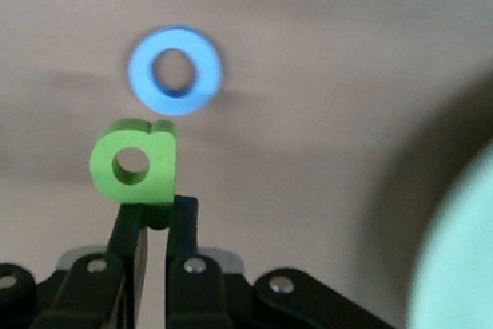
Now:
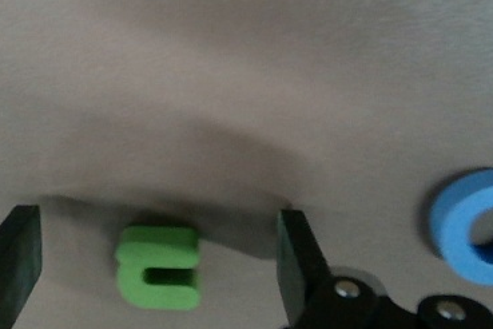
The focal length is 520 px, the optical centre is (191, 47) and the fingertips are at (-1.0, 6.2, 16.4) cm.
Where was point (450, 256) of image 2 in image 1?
[140, 89]
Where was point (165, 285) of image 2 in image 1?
out of view
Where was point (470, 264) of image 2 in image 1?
[152, 94]
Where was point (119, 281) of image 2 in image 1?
out of view
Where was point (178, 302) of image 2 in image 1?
out of view
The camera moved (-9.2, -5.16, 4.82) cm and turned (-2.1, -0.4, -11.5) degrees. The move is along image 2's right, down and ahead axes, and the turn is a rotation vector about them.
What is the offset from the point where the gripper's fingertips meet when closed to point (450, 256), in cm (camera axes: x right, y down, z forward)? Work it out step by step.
Same point in image 1: (140, 89)
Lens distortion: small
Without the rotation = (140, 89) rotated by (2.1, 0.4, 11.5) degrees = (138, 59)
Shift in x = 138 − 450 = -312 px
Pixels from centre = 138 − 191 = -53 px
Depth = (focal length × move right − pixels from centre × move ahead) / shift = (520 × (-9.2) − (-53) × 4.82) / (-312) = (-4784 − (-255.46)) / (-312) = -4528.54 / (-312) = 14.5 cm
Right of the camera = (x − centre x) × depth / focal length = (450 − 191) × 14.5 / 520 = 7.2 cm
Down from the camera = (y − centre y) × depth / focal length = (256 − 47) × 14.5 / 520 = 5.8 cm
Offset = (right, down, depth) − fingertips = (7.2, 5.8, 14.5) − (-1.0, 6.2, 16.4) = (8.2, -0.4, -1.9) cm
If I closed now, would that point be between the fingertips? no
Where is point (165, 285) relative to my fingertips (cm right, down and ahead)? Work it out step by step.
Same point in image 1: out of view, so can't triangulate
Depth ≈ 15.2 cm
Right of the camera = (x − centre x) × depth / focal length = (165 − 191) × 15.2 / 520 = -0.8 cm
Down from the camera = (y − centre y) × depth / focal length = (285 − 47) × 15.2 / 520 = 7.0 cm
Offset = (right, down, depth) − fingertips = (-0.8, 7.0, 15.2) − (-1.0, 6.2, 16.4) = (0.2, 0.8, -1.2) cm
If I closed now, would that point be between the fingertips? yes
